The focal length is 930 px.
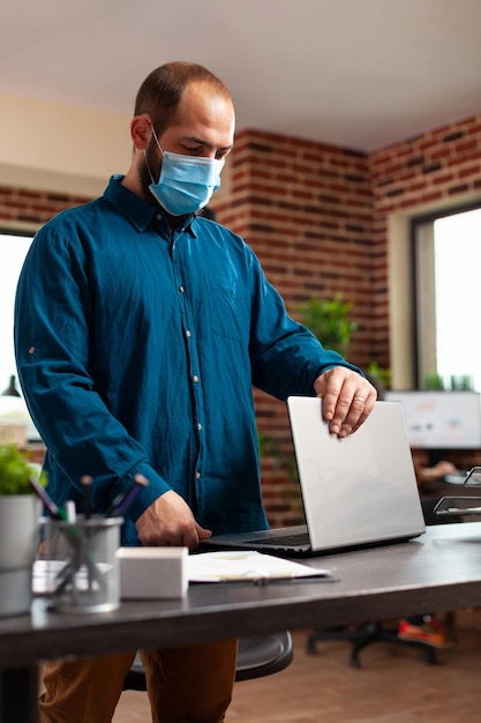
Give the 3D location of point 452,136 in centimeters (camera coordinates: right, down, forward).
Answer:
(130, -138, 568)

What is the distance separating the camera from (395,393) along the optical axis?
18.0 ft

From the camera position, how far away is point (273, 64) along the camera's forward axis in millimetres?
4766

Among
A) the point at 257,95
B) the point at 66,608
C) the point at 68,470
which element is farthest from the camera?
the point at 257,95

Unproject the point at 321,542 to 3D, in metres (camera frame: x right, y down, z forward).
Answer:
(0.12, 0.26, 1.34)

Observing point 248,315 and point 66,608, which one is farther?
point 248,315

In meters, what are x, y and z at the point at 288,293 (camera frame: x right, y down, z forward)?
(0.30, -0.42, 5.80)

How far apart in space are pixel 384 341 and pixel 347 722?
10.4 ft

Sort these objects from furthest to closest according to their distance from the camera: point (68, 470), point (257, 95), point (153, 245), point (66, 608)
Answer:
1. point (257, 95)
2. point (153, 245)
3. point (68, 470)
4. point (66, 608)

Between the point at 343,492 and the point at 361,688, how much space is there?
2730 millimetres

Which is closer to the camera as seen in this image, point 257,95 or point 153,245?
point 153,245

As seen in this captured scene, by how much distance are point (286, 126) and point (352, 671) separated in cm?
324

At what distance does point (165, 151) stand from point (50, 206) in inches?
178

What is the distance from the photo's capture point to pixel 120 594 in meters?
0.96

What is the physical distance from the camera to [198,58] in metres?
4.77

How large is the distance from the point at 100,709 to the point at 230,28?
363cm

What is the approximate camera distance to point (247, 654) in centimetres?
195

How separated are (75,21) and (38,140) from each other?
1144 mm

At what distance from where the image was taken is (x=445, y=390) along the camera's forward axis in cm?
546

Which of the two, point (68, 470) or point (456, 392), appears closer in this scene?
point (68, 470)

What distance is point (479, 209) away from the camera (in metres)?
5.79

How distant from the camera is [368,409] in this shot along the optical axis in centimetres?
150

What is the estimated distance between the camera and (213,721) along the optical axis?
159cm
